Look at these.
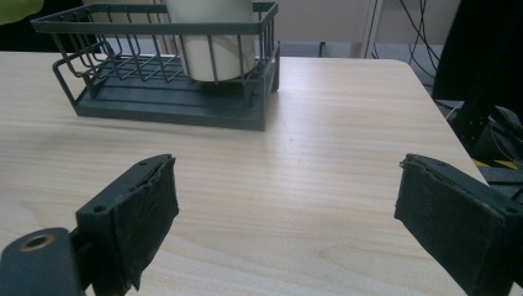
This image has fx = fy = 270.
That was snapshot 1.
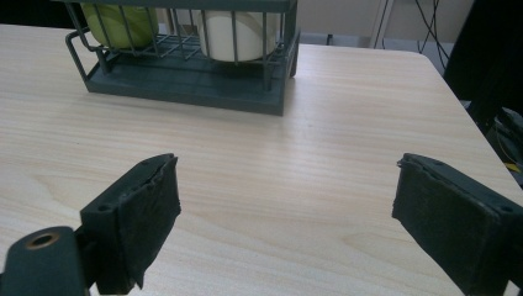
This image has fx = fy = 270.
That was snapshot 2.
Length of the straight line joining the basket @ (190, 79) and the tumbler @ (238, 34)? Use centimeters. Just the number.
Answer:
8.3
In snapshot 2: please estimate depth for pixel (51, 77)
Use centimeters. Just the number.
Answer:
34.0
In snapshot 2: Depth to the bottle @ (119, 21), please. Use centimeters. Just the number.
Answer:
26.7
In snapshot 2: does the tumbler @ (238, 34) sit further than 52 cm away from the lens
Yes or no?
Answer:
no
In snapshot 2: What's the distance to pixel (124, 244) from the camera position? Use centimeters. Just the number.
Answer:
6.2
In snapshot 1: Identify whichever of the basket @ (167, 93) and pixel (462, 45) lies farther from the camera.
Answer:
pixel (462, 45)
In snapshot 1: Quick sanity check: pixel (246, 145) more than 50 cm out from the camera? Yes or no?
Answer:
no
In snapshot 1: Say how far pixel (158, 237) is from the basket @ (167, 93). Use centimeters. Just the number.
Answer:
25.4
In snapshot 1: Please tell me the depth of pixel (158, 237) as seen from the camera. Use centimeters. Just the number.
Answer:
8.1
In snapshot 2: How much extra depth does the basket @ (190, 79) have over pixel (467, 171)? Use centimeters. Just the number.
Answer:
7.9
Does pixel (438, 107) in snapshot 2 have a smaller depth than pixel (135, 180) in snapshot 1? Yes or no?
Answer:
no
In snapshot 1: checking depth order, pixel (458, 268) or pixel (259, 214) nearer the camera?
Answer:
pixel (458, 268)
